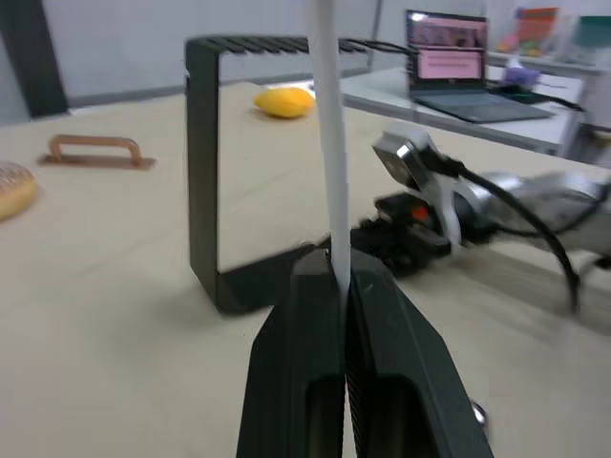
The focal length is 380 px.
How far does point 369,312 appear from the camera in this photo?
6.7cm

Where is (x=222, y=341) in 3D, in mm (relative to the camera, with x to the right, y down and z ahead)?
(-51, 74, 249)

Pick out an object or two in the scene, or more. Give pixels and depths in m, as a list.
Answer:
- thin white flexible strap [328,143]: 0.066 m

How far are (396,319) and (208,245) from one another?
18.7cm

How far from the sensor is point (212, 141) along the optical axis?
0.20m

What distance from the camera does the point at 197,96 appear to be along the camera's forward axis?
0.20m

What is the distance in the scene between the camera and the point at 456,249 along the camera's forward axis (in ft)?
0.96

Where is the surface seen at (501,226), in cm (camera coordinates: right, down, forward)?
(16.1, -0.2, 29.8)

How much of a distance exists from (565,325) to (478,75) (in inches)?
43.61

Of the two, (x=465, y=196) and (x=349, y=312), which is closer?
(x=349, y=312)

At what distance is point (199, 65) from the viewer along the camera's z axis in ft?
0.64

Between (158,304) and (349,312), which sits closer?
(349,312)

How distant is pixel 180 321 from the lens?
0.855 ft

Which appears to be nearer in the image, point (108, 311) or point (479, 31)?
point (108, 311)

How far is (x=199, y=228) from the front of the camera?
243 mm

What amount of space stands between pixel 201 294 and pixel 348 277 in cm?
22.8

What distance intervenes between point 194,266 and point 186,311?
0.03 m

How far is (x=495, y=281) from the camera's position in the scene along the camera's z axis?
329 mm
